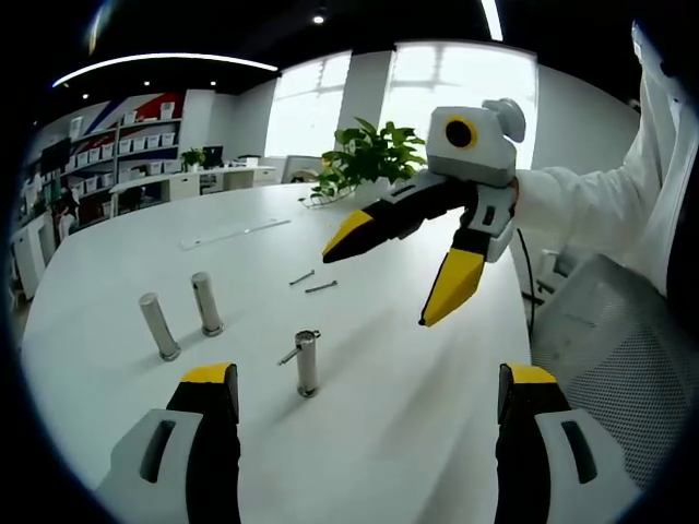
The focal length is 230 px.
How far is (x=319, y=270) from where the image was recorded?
36.0 cm

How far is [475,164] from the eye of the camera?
6.14 inches

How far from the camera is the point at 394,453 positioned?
125 millimetres

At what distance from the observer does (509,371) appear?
0.09 m

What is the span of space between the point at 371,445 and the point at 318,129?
12.252 ft

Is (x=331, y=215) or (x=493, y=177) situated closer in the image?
(x=493, y=177)

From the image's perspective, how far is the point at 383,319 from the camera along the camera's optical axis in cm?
27.2

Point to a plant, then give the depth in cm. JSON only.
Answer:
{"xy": [366, 164], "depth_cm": 80.8}

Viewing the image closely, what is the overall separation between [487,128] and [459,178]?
56 millimetres

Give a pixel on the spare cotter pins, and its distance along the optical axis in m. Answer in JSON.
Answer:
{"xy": [318, 288], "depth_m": 0.309}

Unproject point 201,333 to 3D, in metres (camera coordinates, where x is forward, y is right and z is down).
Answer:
(0.191, -0.171, 0.070)

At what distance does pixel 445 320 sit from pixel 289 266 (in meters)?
0.24

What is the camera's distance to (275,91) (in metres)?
3.25

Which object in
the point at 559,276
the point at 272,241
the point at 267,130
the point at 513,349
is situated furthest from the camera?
the point at 267,130

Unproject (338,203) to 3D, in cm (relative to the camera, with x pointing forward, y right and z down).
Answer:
(87.5, -10.4, -24.7)

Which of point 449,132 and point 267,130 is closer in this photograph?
point 449,132

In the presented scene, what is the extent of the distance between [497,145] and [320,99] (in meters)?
3.78

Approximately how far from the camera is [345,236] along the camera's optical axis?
0.550 ft

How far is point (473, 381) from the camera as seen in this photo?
194 mm
